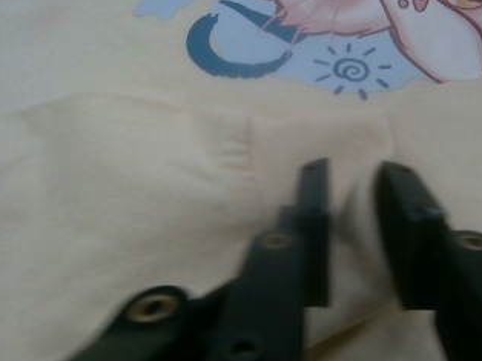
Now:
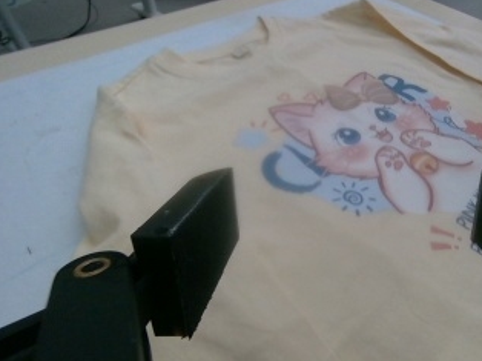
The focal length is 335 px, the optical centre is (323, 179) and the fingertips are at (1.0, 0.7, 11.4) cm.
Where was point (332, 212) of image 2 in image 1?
[317, 100]
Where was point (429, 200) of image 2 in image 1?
out of view
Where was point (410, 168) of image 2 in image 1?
[442, 4]
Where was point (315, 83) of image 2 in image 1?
out of view
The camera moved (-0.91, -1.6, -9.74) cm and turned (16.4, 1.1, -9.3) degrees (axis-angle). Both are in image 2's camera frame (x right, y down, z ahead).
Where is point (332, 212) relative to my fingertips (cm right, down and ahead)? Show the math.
In image 1: (317, 100)
Lens distortion: small
Without the rotation = (317, 100) rotated by (-16.4, -1.1, 9.3) degrees = (316, 196)
Disparity in x = 316 - 332 = -16 px
Pixels from centre = 316 - 323 = -7 px
Depth = (focal length * move right - pixels from centre * move ahead) / disparity = (335 * (-0.91) - (-7) * (-9.74)) / (-16) = (-304.85 - 68.18) / (-16) = -373.03 / (-16) = 23.3 cm
Right of the camera = (x - centre x) * depth / focal length = (332 - 323) * 23.3 / 335 = 0.6 cm
Down from the camera = (y - centre y) * depth / focal length = (212 - 179) * 23.3 / 335 = 2.3 cm
Offset = (right, down, depth) - fingertips = (0.6, 2.3, 23.3) - (1.0, 0.7, 11.4) = (-0.4, 1.6, 11.9) cm
If I closed now, would that point be between the fingertips? no
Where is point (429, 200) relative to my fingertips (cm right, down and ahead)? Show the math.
In image 1: out of view, so can't triangulate
Depth ≈ 24.7 cm
Right of the camera = (x - centre x) * depth / focal length = (429 - 323) * 24.7 / 335 = 7.8 cm
Down from the camera = (y - centre y) * depth / focal length = (200 - 179) * 24.7 / 335 = 1.5 cm
Offset = (right, down, depth) - fingertips = (7.8, 1.5, 24.7) - (1.0, 0.7, 11.4) = (6.8, 0.8, 13.3) cm
If I closed now, would that point be between the fingertips? no
